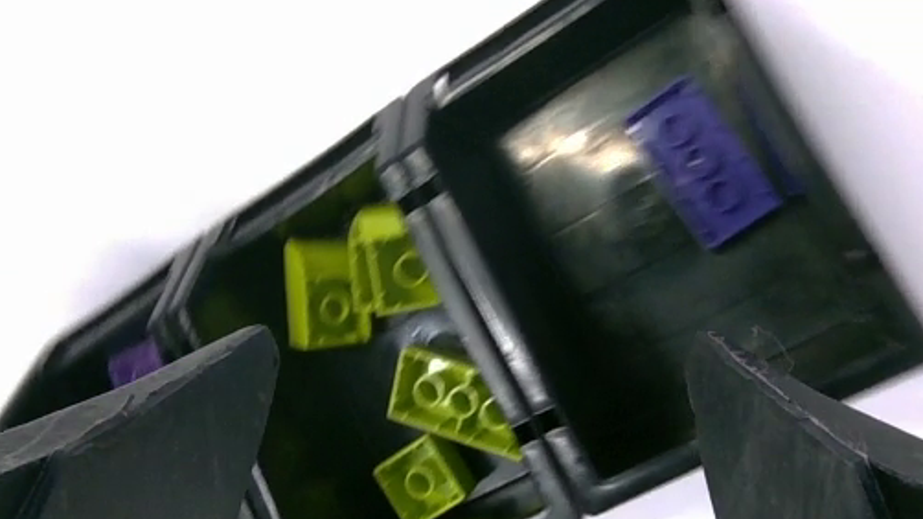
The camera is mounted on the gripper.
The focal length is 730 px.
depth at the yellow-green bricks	31 centimeters.
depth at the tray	21 centimeters.
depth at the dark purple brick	29 centimeters.
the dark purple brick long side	6 centimeters.
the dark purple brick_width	4 centimeters.
